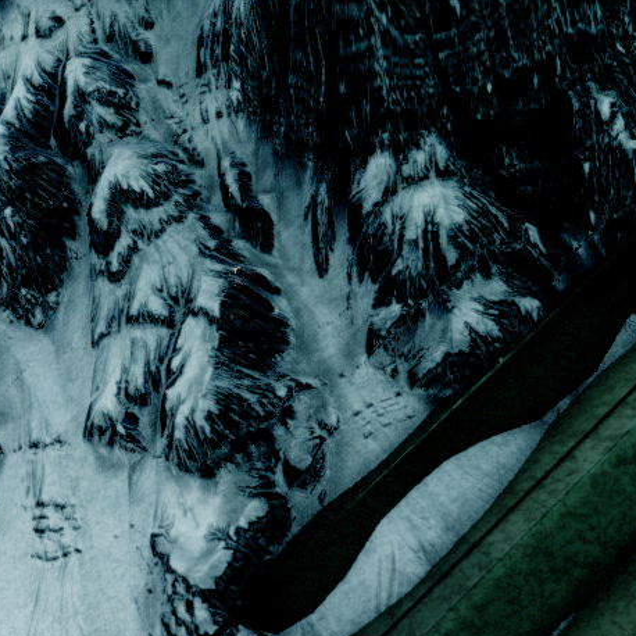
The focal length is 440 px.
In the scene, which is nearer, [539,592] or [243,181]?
[539,592]

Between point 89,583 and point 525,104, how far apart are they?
123 cm

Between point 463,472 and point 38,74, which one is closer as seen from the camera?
point 463,472

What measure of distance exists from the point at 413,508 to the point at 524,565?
0.59ft

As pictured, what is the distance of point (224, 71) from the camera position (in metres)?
1.09

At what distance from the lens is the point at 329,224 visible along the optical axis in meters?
0.98

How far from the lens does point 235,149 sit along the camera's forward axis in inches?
42.6

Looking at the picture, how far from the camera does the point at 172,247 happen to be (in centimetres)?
97

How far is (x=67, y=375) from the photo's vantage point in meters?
0.99

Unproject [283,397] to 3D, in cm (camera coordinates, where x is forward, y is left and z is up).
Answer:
(84, 7, -16)

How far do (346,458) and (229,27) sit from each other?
99cm

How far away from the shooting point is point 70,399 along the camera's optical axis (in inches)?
37.8

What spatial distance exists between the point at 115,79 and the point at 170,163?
12.2 inches

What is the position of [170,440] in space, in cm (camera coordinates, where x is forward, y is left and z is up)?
(83, 29, -24)

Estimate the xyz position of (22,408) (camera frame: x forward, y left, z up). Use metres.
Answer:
(0.97, 0.70, -0.22)

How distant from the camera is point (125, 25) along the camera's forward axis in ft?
4.04

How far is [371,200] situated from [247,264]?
289mm

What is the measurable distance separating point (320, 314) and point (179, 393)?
1.09ft

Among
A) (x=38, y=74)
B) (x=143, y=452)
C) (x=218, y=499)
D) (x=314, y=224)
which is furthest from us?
(x=38, y=74)

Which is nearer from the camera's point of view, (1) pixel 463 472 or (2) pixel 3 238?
(1) pixel 463 472

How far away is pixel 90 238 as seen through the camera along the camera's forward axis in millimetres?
993

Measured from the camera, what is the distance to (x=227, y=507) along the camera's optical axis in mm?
769

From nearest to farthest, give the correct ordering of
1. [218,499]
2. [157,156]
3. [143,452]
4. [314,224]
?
[218,499] < [143,452] < [314,224] < [157,156]
